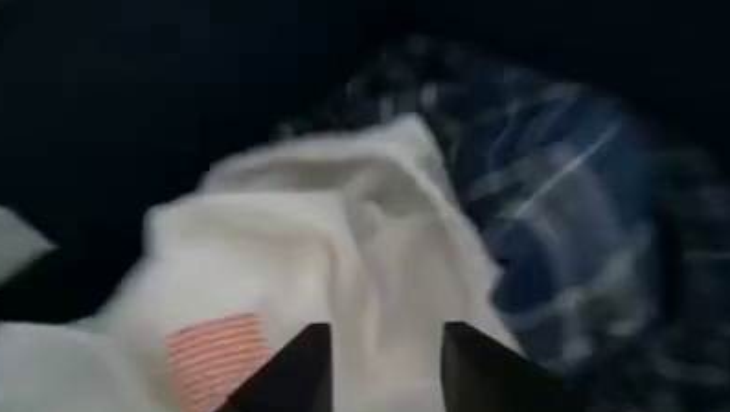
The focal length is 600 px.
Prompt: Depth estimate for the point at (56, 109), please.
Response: The camera is 18.8 cm from the point at (56, 109).

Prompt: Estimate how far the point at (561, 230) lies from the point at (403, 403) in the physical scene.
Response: My estimate is 5.6 cm.

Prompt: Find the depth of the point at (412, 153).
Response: Somewhere near 16.5 cm.

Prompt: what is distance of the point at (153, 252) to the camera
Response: 15.3 cm, roughly.

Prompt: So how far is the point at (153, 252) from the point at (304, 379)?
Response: ~9.0 cm

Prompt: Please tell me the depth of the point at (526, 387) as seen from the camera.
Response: Maybe 7.7 cm.

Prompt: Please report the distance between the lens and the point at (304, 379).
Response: About 7.7 cm.

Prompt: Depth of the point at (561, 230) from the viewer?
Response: Somewhere near 13.7 cm.

